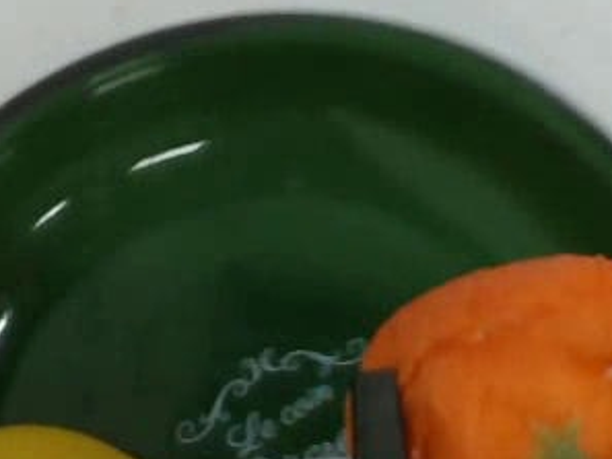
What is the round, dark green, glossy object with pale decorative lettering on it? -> A plate or shallow bowl
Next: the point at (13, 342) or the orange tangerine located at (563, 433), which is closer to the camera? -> orange tangerine located at (563, 433)
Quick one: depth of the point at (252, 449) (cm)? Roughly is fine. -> 29
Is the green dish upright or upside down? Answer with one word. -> Upright
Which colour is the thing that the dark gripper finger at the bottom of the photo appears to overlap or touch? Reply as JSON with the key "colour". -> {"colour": "orange"}
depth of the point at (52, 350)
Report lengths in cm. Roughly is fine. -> 30
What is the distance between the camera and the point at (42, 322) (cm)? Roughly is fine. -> 30
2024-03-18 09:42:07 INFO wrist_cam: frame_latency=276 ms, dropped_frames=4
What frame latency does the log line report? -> The log line reports a frame latency of 276 ms.
